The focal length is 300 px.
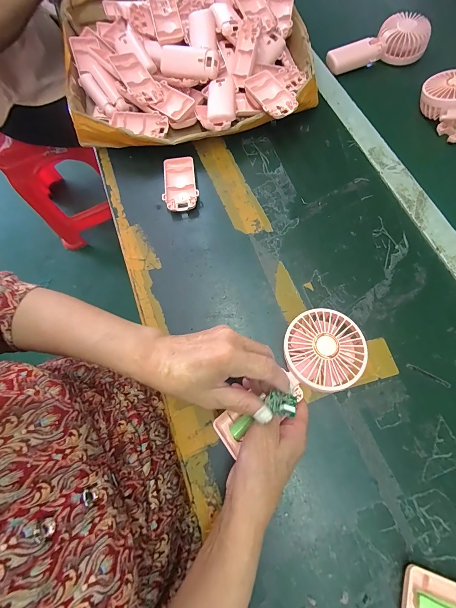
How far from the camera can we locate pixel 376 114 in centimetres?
56.3

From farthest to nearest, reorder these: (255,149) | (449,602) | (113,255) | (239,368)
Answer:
(113,255) > (255,149) > (449,602) > (239,368)

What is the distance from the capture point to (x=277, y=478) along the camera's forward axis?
0.883 ft

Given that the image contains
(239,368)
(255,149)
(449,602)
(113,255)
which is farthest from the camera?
(113,255)

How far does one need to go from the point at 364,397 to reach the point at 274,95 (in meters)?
0.440

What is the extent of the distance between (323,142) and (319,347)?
0.341 meters

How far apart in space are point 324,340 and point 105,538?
0.801 ft

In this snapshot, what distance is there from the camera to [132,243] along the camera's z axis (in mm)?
428

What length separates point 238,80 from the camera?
0.437 m

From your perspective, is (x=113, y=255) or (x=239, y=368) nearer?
(x=239, y=368)

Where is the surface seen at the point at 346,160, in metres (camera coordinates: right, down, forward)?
(0.191, -0.233, 0.432)

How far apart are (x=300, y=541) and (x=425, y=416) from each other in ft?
0.604

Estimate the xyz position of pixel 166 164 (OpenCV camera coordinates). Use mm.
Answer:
(-94, -224, 447)

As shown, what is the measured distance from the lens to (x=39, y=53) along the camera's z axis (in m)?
0.714

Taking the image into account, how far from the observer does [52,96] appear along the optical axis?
748 millimetres

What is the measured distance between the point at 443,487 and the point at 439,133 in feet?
1.634

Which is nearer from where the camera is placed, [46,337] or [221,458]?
[46,337]

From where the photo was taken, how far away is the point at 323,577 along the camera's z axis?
0.312 metres

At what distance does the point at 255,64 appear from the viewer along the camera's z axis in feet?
1.388

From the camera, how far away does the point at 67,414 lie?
271 millimetres

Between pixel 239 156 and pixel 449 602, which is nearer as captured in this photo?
pixel 449 602

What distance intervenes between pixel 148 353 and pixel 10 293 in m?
0.157

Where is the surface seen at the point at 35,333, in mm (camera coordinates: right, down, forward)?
(-182, 23, 307)
